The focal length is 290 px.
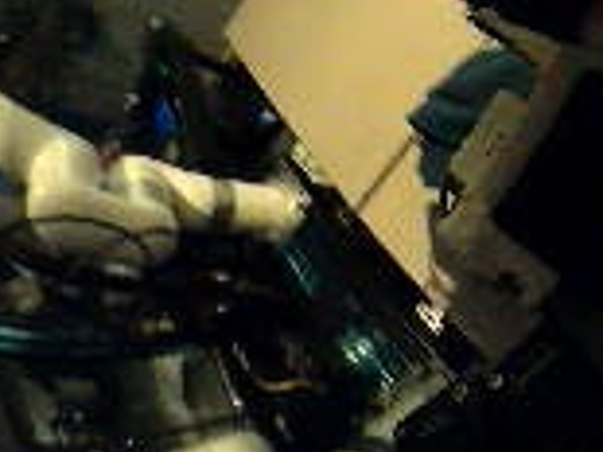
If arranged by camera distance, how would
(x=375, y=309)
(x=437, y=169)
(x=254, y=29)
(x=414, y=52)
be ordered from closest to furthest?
(x=437, y=169) < (x=414, y=52) < (x=375, y=309) < (x=254, y=29)

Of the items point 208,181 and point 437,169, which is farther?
point 208,181

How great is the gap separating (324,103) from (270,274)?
1.265 feet

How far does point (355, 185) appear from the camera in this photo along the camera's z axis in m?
0.449

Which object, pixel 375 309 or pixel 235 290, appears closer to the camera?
pixel 375 309

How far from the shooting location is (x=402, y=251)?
390mm

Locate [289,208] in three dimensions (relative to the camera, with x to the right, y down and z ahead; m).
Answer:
(-0.024, -0.034, 0.613)

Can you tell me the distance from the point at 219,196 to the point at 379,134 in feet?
0.961

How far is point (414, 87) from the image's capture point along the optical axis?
37.0cm

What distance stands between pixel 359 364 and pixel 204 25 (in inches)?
81.72

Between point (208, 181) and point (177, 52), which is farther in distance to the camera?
point (177, 52)

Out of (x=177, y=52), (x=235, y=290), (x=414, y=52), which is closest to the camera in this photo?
(x=414, y=52)

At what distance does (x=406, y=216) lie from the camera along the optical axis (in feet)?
1.267

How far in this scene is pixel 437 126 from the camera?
0.935 ft

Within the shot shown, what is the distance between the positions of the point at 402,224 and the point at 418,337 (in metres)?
0.186

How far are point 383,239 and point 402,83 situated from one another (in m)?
0.237

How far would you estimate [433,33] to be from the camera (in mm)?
344

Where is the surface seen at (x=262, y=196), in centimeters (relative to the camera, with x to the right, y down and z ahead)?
(-7.6, -5.4, 59.0)

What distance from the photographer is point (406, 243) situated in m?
0.386

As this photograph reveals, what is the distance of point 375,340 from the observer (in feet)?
1.595

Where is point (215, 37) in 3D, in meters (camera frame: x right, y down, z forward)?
(-0.673, -1.227, 1.798)

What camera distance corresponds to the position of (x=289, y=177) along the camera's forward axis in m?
0.629

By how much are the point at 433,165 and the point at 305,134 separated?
293 millimetres
